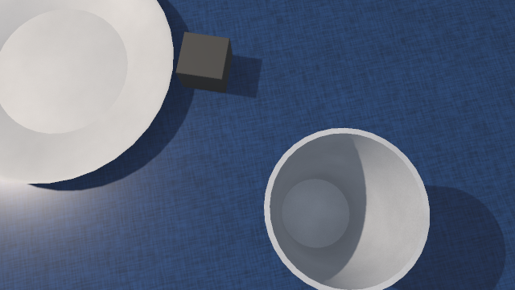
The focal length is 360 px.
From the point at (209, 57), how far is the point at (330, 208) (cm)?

15.6 centimeters

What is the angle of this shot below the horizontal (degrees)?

78 degrees

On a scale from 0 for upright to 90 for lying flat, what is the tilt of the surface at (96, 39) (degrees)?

90 degrees

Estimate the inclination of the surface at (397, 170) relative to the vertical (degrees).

7 degrees

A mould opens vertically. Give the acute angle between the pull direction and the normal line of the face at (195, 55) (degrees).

0 degrees

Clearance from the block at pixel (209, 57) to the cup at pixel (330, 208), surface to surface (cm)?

9.3 centimeters

